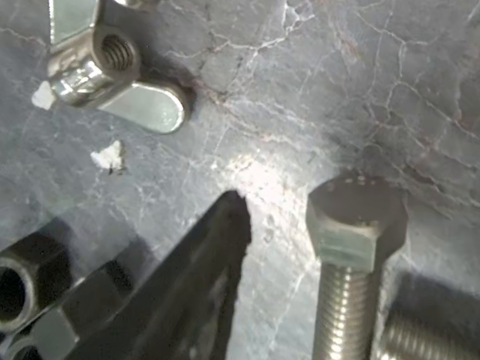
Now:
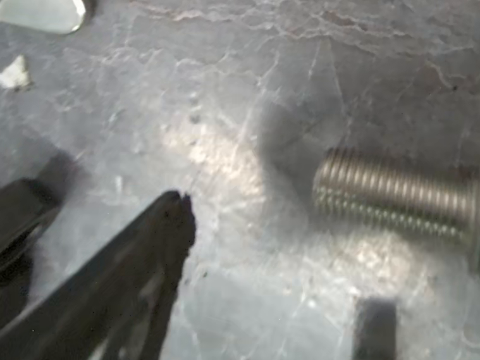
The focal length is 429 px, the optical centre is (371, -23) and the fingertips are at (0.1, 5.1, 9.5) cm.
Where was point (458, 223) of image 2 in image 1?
out of view
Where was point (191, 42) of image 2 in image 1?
[275, 164]
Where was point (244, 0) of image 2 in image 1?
[330, 136]
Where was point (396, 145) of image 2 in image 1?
[458, 314]
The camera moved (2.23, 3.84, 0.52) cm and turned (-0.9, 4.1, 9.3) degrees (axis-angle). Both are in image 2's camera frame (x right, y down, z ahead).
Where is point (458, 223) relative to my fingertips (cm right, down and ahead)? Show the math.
Same point in image 1: out of view, so can't triangulate
Depth ~ 11.0 cm
Right of the camera ~ 2.2 cm
Down from the camera ~ 5.9 cm
Offset = (right, down, depth) - fingertips = (2.2, 5.9, 11.0) - (0.1, 5.1, 9.5) = (2.1, 0.8, 1.5) cm
Between the fingers? maybe
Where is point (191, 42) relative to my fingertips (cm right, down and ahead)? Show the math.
Same point in image 1: (275, 164)
Lens distortion: small
Corrected for the turn = (275, 164) rotated by (0.9, -4.1, -9.3) degrees = (275, 175)
Shift in y = 175 - 42 = 133 px
Pixels from centre = 175 - (-23) = 198 px
Depth = (focal length * move down - pixels from centre * move ahead) / shift = (429 * 3.84 - 198 * 0.52) / 133 = (1647.36 - 102.96) / 133 = 1544.4 / 133 = 11.6 cm
Right of the camera ~ -4.9 cm
Down from the camera ~ 1.6 cm
Offset = (right, down, depth) - fingertips = (-4.9, 1.6, 11.6) - (0.1, 5.1, 9.5) = (-5.0, -3.5, 2.1) cm
Between the fingers? no
